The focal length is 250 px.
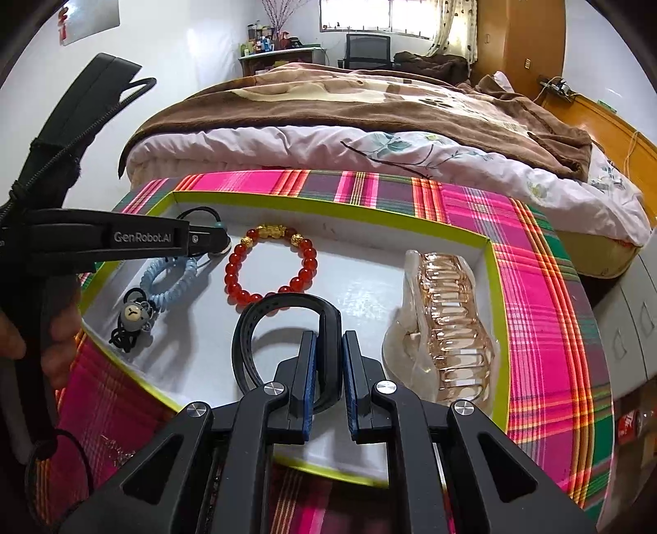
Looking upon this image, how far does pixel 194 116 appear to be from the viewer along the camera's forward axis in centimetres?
54.9

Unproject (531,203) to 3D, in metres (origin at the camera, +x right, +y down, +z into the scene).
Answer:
(0.455, -0.161, 0.407)

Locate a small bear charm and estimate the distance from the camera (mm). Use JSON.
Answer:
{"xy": [134, 314], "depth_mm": 128}

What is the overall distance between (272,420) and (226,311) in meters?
0.103

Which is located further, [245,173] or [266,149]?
[266,149]

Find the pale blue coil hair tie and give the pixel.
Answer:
(168, 278)

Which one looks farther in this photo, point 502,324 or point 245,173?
point 245,173

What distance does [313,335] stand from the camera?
0.113m

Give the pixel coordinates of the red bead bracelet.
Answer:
(270, 268)

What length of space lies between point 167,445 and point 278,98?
34.58 inches

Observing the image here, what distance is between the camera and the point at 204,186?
0.264m

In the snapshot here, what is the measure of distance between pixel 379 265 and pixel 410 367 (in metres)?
0.078

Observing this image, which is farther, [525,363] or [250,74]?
[250,74]

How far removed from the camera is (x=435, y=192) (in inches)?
9.33

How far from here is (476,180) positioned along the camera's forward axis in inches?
16.74

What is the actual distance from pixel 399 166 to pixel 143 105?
1536 millimetres

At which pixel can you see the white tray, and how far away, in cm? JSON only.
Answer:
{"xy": [491, 263], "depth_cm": 13.7}

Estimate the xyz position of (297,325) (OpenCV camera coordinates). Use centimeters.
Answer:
(-1.8, 3.0, 14.7)

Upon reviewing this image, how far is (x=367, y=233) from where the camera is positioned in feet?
0.575

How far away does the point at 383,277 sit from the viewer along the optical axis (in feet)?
0.550

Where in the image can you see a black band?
(283, 305)

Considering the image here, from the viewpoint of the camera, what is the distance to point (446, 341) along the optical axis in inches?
3.43
